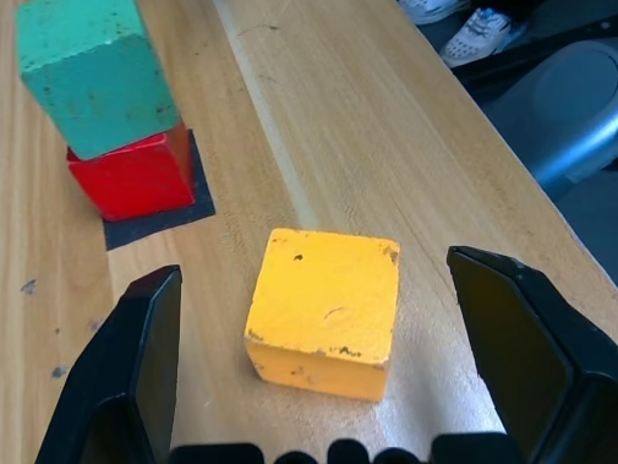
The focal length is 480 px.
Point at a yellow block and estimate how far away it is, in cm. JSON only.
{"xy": [321, 306], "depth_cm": 13.6}
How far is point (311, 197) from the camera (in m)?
0.194
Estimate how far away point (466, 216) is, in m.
0.177
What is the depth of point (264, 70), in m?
0.241
